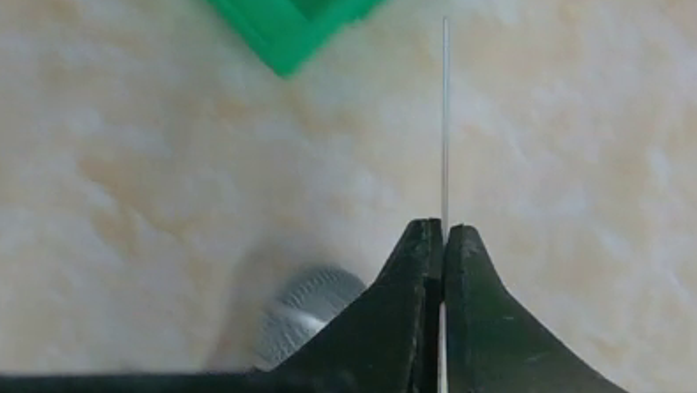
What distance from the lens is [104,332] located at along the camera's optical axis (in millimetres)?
338

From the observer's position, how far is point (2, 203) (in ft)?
1.09

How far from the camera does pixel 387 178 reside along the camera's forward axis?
38.0 cm

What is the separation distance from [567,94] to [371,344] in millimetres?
356

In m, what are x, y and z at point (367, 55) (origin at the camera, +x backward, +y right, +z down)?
(-0.385, 0.011, -0.072)

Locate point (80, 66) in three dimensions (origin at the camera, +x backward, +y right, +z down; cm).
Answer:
(-34.8, -11.7, -5.8)

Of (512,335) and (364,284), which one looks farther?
(364,284)

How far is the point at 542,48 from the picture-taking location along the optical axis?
413mm

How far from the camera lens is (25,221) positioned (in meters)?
0.34

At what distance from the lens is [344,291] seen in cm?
32.4

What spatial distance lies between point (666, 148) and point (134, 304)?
0.30m

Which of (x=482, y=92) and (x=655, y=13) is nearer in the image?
(x=482, y=92)

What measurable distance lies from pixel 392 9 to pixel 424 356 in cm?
32.7

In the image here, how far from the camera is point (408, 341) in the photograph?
0.291 feet

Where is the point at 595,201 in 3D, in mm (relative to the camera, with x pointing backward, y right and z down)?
(-411, 137, 3)

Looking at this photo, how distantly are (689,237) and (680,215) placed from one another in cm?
1.3

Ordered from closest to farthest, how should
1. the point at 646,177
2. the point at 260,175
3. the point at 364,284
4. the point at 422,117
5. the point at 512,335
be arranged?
the point at 512,335
the point at 364,284
the point at 260,175
the point at 422,117
the point at 646,177

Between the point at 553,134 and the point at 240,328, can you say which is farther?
the point at 553,134

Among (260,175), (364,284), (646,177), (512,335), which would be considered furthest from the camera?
(646,177)

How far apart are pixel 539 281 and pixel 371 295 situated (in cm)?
30.7

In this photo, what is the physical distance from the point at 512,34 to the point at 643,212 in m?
0.12

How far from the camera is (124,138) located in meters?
0.35

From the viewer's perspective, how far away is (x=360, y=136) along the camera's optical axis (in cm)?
37.9
